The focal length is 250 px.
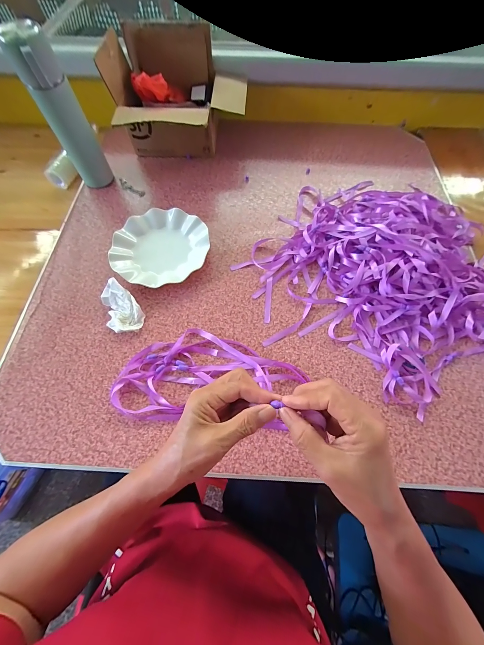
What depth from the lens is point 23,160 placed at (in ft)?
2.005

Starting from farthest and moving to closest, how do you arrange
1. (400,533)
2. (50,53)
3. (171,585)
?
1. (50,53)
2. (171,585)
3. (400,533)

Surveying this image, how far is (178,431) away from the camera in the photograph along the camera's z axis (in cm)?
24.5

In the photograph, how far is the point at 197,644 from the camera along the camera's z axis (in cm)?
19.0

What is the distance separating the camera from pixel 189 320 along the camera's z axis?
1.444 ft

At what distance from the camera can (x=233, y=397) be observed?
9.80 inches

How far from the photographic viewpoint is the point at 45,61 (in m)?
0.380

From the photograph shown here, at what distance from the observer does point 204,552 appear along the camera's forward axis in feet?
0.989

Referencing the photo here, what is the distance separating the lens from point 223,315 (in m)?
0.444

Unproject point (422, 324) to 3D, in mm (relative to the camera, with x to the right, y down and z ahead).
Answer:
(310, 3, 429)

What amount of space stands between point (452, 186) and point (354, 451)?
2.394 ft

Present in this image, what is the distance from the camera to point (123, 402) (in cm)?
38.2

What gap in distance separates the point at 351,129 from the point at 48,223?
80.1 centimetres

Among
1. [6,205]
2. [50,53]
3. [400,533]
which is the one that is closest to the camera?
[400,533]

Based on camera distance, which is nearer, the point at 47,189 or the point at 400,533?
the point at 400,533

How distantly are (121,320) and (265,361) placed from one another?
0.253 meters

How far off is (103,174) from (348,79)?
0.653 m

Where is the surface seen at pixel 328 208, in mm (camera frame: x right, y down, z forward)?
(179, -236, 516)

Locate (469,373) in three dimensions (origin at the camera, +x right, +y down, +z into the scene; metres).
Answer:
(0.366, 0.082, 0.402)

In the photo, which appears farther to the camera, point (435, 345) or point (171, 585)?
point (435, 345)

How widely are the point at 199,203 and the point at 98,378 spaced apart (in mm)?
408

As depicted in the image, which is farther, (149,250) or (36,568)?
(149,250)

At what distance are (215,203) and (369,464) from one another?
0.538 metres
